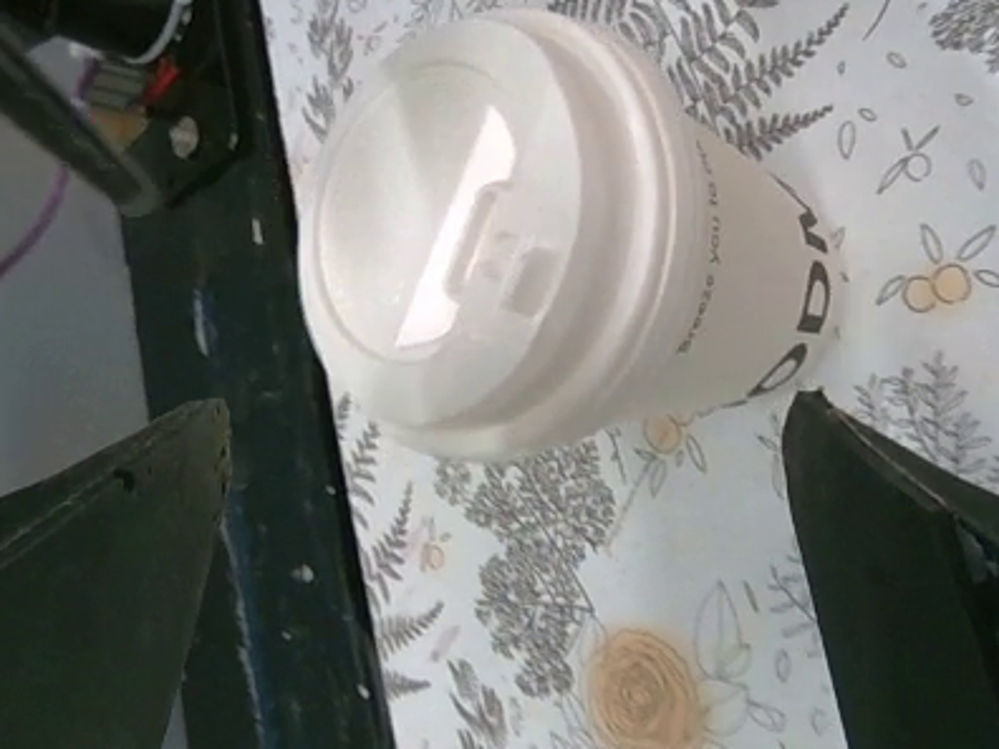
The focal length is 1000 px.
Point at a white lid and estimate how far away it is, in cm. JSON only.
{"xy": [445, 208], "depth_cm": 18.5}
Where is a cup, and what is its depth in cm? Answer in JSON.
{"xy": [546, 261], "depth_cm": 16.5}
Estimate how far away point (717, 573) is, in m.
0.276
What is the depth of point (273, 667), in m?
0.401
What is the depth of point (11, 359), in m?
0.586
